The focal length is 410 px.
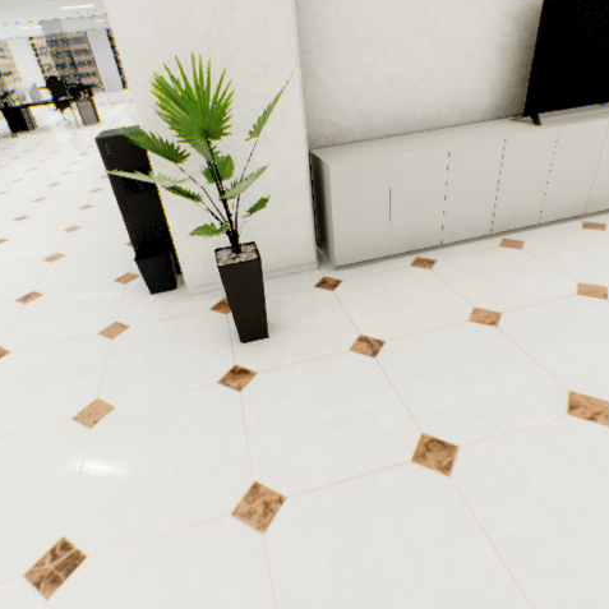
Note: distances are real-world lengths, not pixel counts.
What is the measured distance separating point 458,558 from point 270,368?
48.4 inches

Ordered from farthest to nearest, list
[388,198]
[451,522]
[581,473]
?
[388,198], [581,473], [451,522]

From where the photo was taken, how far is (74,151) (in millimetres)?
8401

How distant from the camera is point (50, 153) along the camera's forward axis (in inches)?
332

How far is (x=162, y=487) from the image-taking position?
5.67ft

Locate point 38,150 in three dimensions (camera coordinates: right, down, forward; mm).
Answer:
(-5930, -3464, 8963)

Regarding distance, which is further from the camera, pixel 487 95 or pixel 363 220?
pixel 487 95

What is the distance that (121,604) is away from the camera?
138 centimetres

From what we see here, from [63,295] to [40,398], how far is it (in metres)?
1.22

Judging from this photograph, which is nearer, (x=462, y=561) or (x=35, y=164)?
(x=462, y=561)

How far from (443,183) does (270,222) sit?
4.21 feet

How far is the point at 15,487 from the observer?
179 cm

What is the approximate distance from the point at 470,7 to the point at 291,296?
2.41 meters

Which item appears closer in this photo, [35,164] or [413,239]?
[413,239]

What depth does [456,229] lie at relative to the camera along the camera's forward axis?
3163mm

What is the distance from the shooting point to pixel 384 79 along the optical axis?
2944 millimetres

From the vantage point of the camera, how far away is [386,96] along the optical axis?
3.01m

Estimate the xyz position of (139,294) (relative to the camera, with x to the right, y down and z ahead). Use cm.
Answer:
(-126, -8, 310)

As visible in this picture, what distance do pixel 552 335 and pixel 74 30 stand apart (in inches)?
1025

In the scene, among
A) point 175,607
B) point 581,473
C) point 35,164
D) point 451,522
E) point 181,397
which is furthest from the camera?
point 35,164

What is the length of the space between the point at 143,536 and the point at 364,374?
47.7 inches

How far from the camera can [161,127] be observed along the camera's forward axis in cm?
239

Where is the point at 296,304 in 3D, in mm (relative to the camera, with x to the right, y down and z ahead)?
(-54, -6, 2778)
